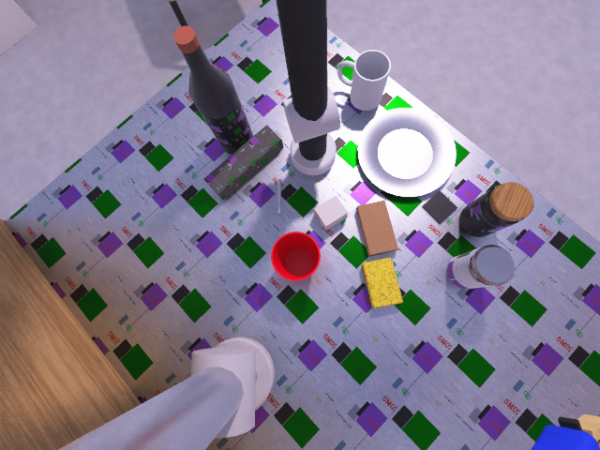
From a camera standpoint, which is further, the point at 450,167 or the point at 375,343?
the point at 450,167

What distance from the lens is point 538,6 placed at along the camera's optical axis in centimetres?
173.8

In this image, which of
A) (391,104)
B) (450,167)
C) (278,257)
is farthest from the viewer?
(391,104)

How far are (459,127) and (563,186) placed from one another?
1.703 ft

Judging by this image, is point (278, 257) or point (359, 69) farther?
point (359, 69)

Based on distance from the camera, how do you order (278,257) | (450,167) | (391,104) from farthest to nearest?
(391,104) → (450,167) → (278,257)

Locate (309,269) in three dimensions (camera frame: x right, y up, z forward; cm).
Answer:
(2.0, -8.9, 67.5)

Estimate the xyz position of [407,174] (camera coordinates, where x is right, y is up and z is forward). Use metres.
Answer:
(0.225, 0.105, 0.709)

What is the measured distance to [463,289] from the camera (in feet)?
2.142

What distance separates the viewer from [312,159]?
691 mm

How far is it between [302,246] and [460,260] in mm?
290

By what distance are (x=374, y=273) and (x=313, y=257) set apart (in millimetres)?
120

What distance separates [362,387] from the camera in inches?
24.55

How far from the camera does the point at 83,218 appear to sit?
28.90 inches

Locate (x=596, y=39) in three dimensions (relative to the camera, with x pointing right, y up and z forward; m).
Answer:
(1.469, 0.916, 1.673)

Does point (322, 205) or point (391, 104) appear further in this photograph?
point (391, 104)

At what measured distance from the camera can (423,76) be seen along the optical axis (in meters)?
1.684

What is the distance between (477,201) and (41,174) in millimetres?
1945

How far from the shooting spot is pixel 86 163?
76.5cm

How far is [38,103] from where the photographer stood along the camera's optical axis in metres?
1.784

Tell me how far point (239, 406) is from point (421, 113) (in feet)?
2.149

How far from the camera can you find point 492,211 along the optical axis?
0.563 meters

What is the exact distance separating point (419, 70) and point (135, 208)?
1.542m
